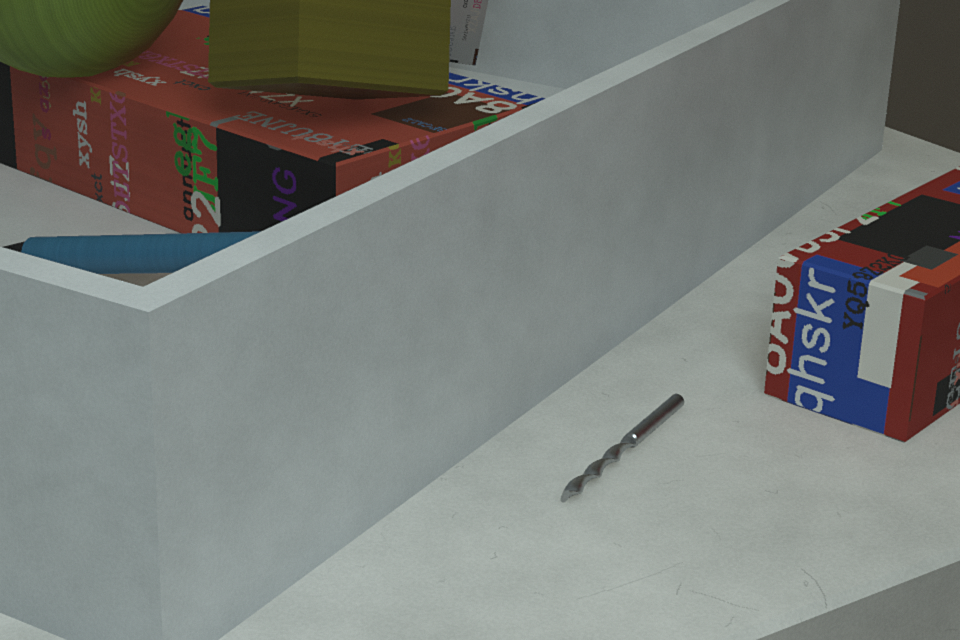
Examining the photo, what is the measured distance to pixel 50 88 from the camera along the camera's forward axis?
1.889ft

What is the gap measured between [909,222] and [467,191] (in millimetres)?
137

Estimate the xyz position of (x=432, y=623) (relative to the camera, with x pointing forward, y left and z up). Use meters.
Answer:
(0.364, 0.009, -0.060)

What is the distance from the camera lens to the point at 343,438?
0.38m

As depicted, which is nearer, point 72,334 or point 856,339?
point 72,334

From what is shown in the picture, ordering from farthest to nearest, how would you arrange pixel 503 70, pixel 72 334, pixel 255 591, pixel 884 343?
pixel 503 70
pixel 884 343
pixel 255 591
pixel 72 334

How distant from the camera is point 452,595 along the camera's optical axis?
374mm

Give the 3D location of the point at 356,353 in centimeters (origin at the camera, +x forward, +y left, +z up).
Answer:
(37.7, 2.5, -0.7)

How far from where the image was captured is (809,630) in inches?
14.77

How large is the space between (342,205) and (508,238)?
0.218ft

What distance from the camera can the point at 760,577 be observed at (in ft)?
1.26

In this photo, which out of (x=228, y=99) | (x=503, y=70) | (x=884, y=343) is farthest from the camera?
(x=503, y=70)

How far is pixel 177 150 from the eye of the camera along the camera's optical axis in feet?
1.78

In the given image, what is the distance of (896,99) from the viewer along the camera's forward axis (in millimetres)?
3099

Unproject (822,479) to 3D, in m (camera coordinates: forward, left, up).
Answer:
(0.426, -0.080, -0.037)

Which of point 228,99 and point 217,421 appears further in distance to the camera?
point 228,99

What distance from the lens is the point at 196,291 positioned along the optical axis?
12.78 inches

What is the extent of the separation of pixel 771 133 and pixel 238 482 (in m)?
0.26

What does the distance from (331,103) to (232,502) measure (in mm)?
223

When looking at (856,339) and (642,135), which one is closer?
(856,339)

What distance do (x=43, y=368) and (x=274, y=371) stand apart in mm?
44

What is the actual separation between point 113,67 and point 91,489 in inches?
9.99

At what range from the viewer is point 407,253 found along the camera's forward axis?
38.6 centimetres
